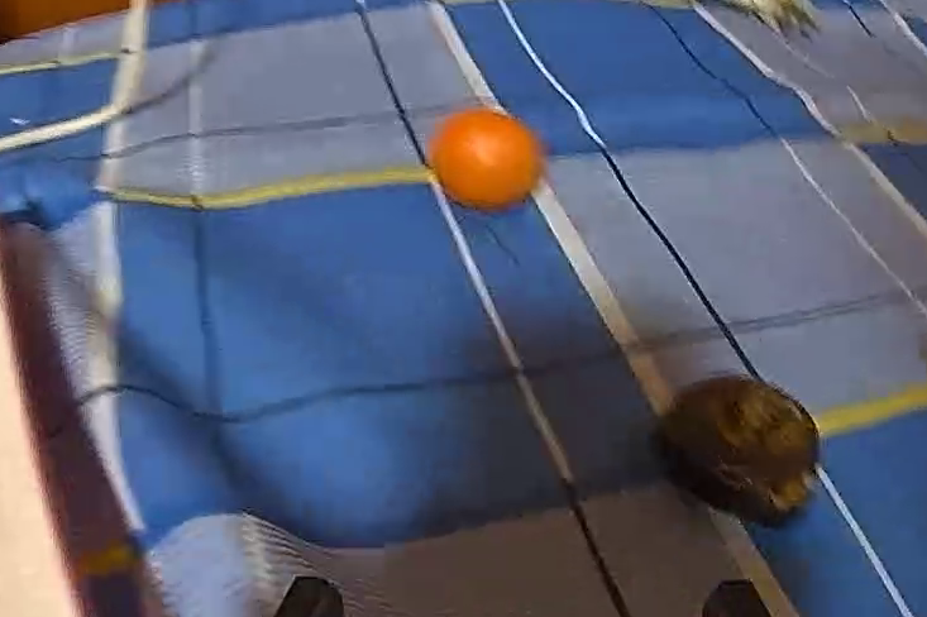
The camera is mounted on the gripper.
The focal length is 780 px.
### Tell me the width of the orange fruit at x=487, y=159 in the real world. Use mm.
Maybe 41 mm.

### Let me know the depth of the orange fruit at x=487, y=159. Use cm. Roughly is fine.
That's 27 cm.

